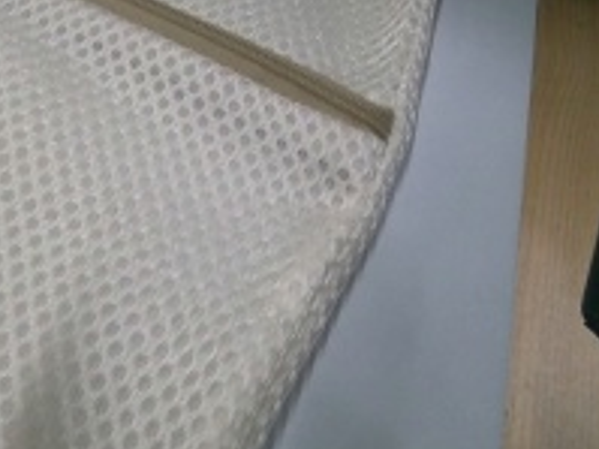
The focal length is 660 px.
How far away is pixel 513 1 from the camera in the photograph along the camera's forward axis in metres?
0.198

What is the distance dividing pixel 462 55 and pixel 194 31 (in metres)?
0.075

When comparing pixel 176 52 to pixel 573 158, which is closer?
pixel 176 52

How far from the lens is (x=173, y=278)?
12.9 cm

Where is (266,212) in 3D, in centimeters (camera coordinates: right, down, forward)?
(-0.8, -0.3, 14.2)

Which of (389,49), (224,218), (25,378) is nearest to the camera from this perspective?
(25,378)

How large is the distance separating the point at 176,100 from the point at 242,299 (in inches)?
1.96

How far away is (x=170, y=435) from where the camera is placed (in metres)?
0.114

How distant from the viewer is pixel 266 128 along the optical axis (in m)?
0.149

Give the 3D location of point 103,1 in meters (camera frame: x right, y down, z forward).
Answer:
(-0.049, -0.056, 0.158)

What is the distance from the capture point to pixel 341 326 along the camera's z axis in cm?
13.8

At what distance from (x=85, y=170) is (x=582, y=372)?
4.68 inches

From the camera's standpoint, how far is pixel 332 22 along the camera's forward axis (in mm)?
174

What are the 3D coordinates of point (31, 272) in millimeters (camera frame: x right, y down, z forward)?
(-53, 9, 124)

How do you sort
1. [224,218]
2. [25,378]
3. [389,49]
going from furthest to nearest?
[389,49], [224,218], [25,378]

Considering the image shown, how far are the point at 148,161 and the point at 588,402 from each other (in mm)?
110

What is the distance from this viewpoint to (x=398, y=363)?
0.447 ft

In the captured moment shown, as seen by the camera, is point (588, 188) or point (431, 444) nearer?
point (431, 444)

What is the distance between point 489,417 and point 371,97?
0.076 metres

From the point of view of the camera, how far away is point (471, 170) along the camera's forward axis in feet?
0.542

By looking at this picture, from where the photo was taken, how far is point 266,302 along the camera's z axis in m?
0.131

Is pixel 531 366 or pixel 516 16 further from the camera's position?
pixel 516 16
